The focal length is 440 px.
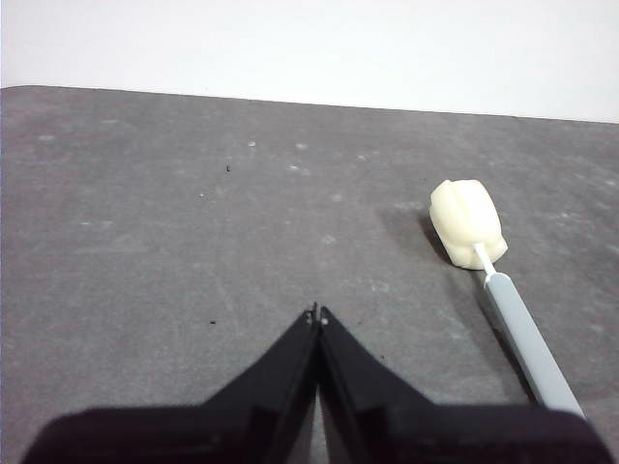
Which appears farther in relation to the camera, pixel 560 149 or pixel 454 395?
pixel 560 149

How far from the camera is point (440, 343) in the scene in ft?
0.958

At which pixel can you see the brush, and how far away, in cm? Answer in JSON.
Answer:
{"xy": [493, 271], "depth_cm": 33.8}

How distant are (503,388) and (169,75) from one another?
0.621 metres

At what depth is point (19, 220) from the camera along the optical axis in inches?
14.20

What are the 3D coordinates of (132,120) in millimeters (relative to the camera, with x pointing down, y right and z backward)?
(-148, -242, -580)

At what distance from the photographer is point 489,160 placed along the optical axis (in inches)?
24.00

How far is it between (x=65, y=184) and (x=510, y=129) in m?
0.662

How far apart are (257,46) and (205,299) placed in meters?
0.485

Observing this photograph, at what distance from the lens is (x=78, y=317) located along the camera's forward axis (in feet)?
0.919

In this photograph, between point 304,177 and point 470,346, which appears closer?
point 470,346

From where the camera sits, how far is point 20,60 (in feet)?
2.059

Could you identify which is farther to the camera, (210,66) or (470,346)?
(210,66)

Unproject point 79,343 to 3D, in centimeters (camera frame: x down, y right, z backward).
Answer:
(6.6, -14.1, -26.3)

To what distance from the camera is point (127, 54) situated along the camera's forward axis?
0.645m

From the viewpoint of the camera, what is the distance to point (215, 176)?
0.472 meters

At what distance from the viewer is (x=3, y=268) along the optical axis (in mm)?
311

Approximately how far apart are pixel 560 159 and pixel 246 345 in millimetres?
573
